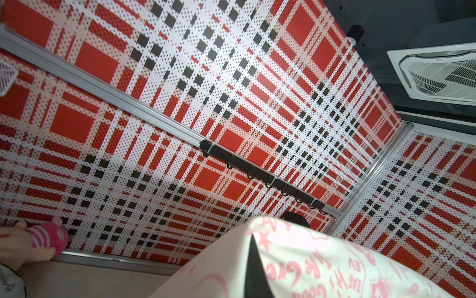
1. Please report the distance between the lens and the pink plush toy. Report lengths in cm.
approx. 42.1 cm
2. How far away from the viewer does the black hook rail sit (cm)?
approx. 55.2 cm
